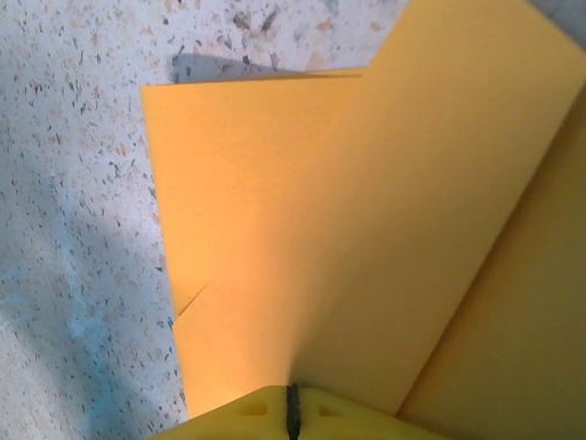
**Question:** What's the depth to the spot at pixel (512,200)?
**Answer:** 2.2 in.

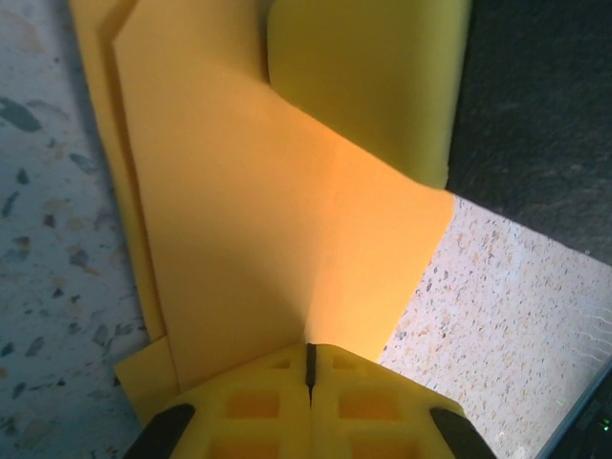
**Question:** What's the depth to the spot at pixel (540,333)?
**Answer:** 8.4 in.

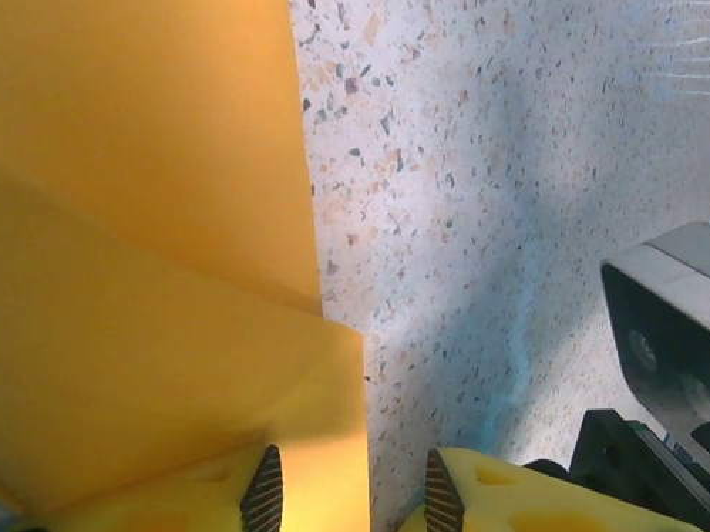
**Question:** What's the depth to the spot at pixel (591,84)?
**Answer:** 7.6 in.

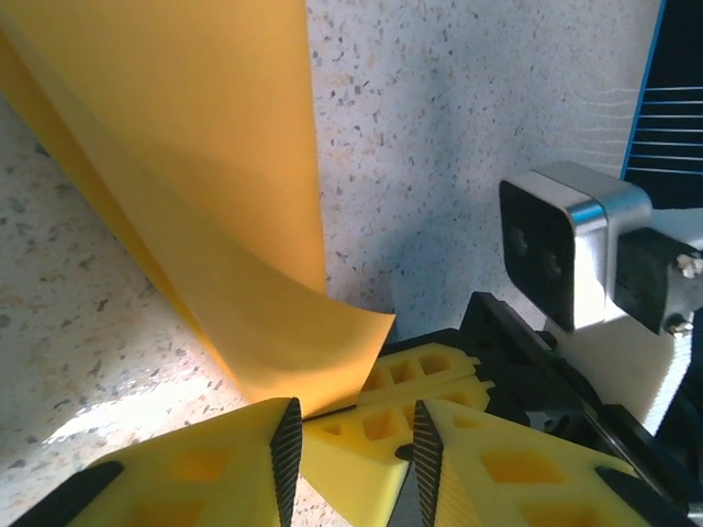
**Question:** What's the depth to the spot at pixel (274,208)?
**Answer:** 4.5 in.

